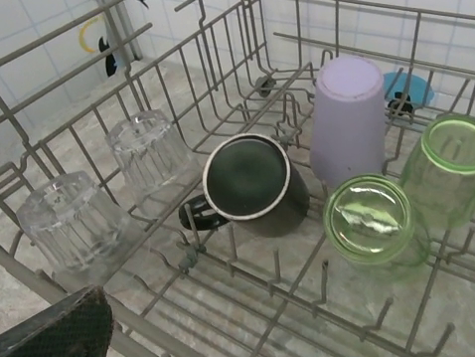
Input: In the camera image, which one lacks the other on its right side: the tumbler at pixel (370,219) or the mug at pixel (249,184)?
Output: The tumbler
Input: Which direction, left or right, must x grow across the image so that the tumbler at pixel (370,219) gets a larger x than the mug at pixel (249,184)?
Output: Right
